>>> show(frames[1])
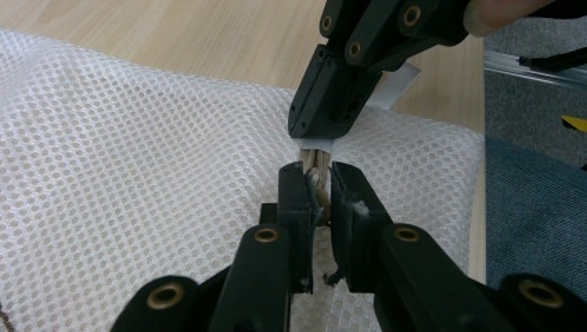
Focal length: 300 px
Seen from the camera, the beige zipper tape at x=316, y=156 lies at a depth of 4.7 in.
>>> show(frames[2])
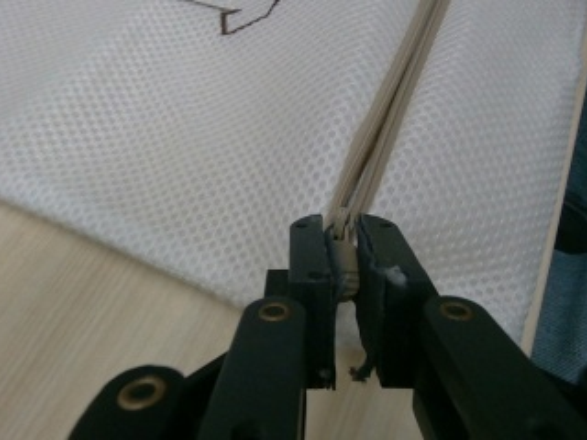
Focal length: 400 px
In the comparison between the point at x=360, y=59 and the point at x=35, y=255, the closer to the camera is the point at x=35, y=255.
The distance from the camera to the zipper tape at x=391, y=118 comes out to 6.3 in.
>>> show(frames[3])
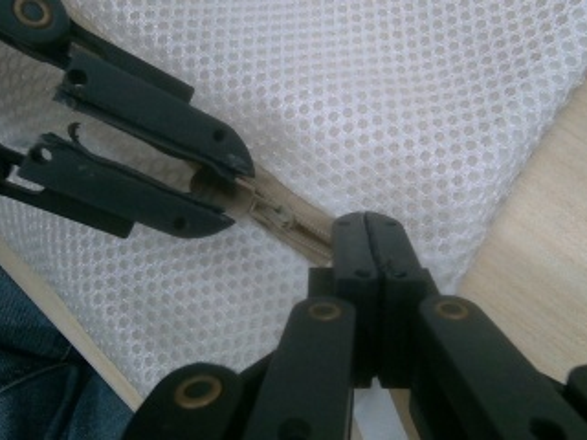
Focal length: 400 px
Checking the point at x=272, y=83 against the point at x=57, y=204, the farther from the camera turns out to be the point at x=272, y=83.
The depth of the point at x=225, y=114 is 4.6 in.
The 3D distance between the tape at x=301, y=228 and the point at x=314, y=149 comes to 0.9 in.
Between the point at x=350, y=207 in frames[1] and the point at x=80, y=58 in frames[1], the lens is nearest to the point at x=350, y=207 in frames[1].
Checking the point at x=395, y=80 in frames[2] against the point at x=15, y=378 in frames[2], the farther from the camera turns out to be the point at x=395, y=80 in frames[2].
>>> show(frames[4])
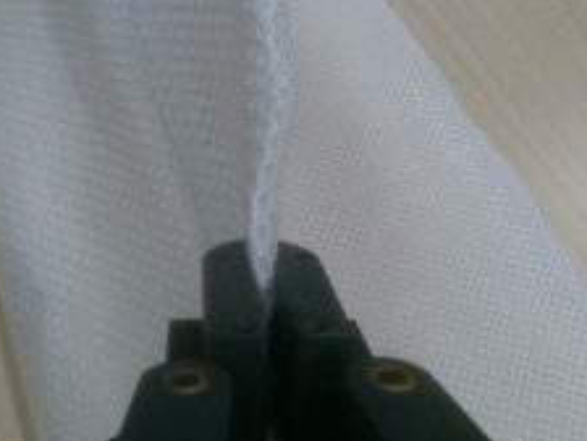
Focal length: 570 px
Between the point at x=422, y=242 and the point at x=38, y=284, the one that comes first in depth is the point at x=38, y=284.
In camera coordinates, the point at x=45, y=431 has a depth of 6.4 in.
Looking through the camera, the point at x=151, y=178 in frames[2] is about 6.4 in away.
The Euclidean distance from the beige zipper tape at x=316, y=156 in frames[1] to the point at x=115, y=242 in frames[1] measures 3.4 in.
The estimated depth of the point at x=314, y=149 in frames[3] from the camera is 4.3 in.
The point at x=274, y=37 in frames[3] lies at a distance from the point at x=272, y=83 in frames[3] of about 0.6 in.
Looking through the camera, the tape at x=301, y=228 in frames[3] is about 4.3 in away.
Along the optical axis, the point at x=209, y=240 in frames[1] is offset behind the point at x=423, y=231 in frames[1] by 1.9 in.
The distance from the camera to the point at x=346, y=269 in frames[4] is 9.0 in.
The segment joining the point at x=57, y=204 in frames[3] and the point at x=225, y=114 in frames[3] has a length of 2.0 in.
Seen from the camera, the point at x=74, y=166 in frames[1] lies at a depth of 5.1 in.
